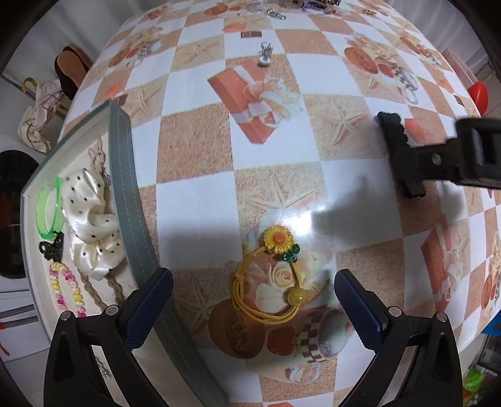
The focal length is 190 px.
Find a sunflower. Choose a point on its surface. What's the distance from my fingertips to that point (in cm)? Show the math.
Where the fingertips would meet: at (252, 264), depth ≈ 13.1 cm
Sunflower: at (279, 240), depth ≈ 12.2 cm
Forward = object depth - fingertip depth = 12.2 - 13.1 = -0.9 cm
Right of the fingertips ≈ 1.7 cm
Down from the fingertips ≈ -1.7 cm
Straight-line distance = sqrt(forward^2 + right^2 + down^2) = sqrt((-0.9)^2 + 1.7^2 + (-1.7)^2) = 2.6 cm
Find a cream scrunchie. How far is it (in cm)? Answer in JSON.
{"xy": [96, 249], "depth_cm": 10.0}
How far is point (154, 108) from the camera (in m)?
0.151
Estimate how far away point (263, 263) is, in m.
0.126
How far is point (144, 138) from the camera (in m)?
0.146
